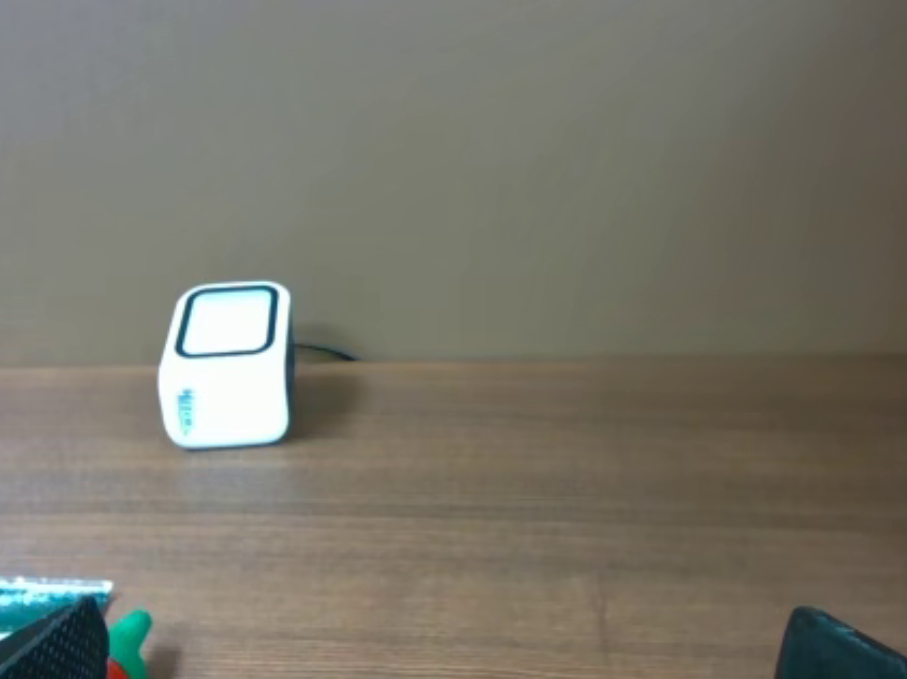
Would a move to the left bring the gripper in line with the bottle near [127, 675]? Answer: yes
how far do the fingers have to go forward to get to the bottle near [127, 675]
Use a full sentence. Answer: Depth-wise, along the approach, the bottle near [127, 675] lies in front of the fingers by 0.146 metres.
